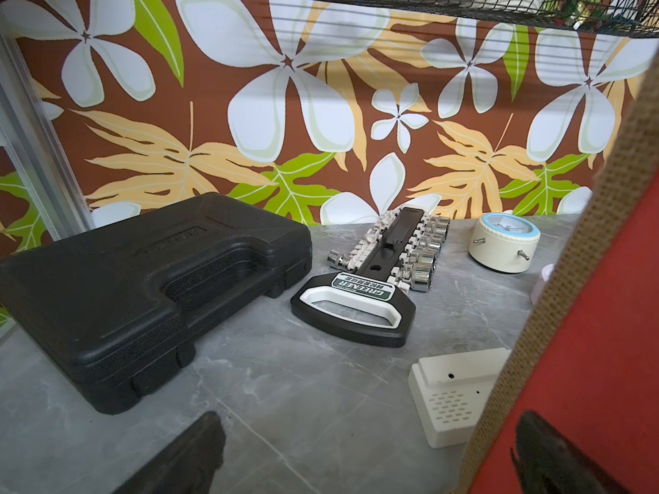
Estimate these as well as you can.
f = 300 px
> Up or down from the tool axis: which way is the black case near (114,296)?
Down.
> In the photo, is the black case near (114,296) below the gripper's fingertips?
No.
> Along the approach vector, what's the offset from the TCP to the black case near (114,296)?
About 0.134 m.
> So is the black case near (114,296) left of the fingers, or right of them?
Left.
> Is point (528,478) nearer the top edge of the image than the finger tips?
No.
